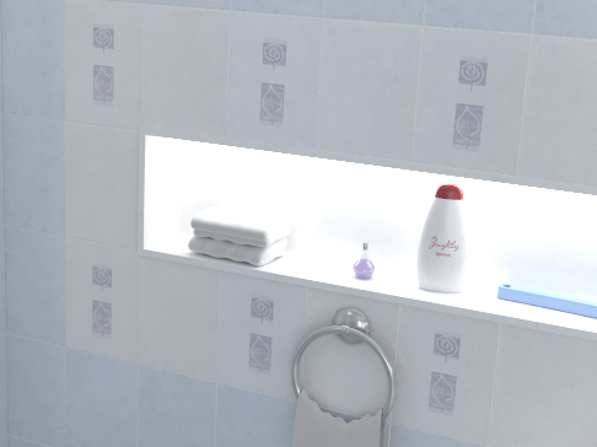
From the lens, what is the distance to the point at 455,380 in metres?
2.68

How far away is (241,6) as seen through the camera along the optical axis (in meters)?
2.72

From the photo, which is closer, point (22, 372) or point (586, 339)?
point (586, 339)

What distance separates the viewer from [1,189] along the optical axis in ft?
10.3

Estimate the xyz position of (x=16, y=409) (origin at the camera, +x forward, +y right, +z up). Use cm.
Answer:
(330, -86, -57)

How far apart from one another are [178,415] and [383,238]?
77cm

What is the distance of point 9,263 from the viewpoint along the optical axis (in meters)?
3.20

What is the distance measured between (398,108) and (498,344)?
613mm

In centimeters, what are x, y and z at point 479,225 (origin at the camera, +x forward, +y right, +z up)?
(277, 46, 0)

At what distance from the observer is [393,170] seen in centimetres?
284

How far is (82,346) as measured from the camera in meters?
3.15

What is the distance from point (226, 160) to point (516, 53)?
928mm

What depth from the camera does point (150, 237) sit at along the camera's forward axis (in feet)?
9.87

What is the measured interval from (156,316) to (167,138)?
0.49 meters

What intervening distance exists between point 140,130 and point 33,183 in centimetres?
41

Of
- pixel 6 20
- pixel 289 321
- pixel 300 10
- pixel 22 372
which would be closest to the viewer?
pixel 300 10

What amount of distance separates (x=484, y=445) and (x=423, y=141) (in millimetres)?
763

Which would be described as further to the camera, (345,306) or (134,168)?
(134,168)

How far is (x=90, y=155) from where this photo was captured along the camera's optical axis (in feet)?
9.84

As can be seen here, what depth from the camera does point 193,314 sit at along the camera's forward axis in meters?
2.96

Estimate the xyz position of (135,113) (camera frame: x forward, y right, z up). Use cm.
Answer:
(291, -44, 29)

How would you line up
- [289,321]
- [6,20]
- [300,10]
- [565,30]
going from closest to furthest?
1. [565,30]
2. [300,10]
3. [289,321]
4. [6,20]
